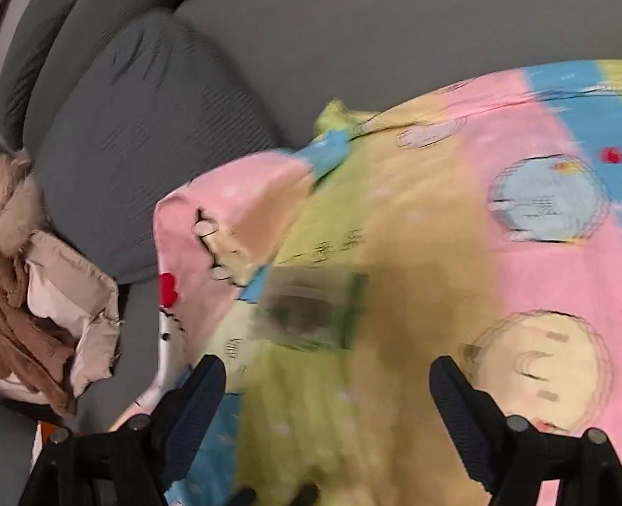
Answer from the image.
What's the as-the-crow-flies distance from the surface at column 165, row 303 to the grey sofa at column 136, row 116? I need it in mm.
223 millimeters
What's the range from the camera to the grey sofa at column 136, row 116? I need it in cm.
29.5 centimeters from the camera.
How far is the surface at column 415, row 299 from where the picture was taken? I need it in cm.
22.7 centimeters.
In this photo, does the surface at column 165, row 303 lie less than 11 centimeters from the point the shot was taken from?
no
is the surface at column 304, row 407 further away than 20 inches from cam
no
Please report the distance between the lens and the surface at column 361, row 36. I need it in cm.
The surface at column 361, row 36 sits about 33.2 centimeters away.
